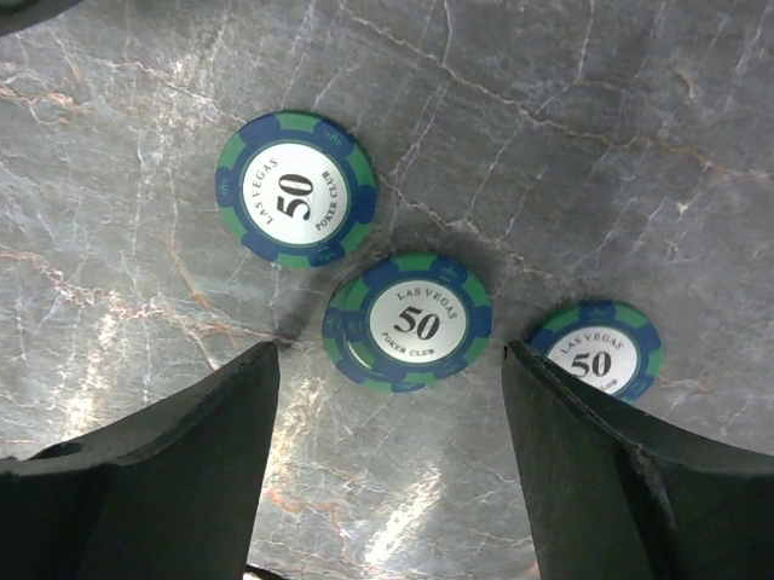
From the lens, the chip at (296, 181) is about 12.8 cm away.
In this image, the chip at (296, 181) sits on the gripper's left.
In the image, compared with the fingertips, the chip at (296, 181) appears higher.
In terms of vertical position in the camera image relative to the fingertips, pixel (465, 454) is further down.
